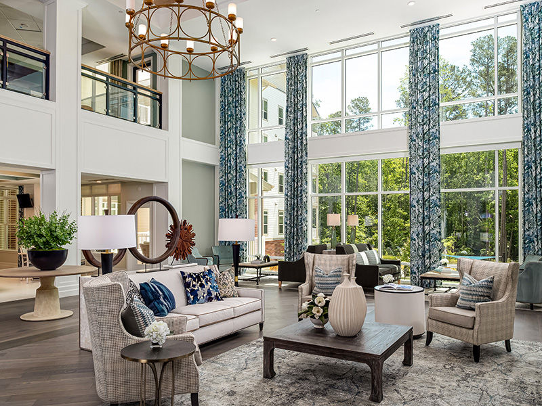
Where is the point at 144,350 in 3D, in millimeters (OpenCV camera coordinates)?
(-849, 995, 2902)

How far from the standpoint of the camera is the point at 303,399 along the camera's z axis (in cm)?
335

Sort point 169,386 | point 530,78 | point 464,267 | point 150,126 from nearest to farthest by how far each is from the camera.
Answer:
point 169,386 < point 464,267 < point 530,78 < point 150,126

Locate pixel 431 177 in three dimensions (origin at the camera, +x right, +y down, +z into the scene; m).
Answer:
(3.32, -0.53, 8.95)

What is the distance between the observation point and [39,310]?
6.24m

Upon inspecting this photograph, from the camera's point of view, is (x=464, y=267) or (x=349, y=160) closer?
(x=464, y=267)

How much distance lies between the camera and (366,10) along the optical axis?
870 centimetres

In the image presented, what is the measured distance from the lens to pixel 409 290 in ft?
16.9

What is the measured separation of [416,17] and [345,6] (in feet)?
5.25

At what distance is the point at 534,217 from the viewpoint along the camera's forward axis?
8.00 metres

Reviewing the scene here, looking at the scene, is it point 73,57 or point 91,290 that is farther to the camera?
point 73,57

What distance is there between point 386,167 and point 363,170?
1.96 feet

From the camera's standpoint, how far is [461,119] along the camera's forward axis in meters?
9.09

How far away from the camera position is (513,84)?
873 centimetres

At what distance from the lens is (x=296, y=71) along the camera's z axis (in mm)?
10859

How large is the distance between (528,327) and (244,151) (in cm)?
800

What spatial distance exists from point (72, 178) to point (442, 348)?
689 centimetres

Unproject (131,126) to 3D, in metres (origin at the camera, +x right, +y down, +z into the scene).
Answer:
(-3.04, -1.68, 9.43)

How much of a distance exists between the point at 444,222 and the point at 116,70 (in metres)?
9.10

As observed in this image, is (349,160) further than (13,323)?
Yes

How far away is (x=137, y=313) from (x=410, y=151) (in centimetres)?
745

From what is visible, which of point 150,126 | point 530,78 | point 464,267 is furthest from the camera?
point 150,126

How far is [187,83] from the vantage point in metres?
11.3
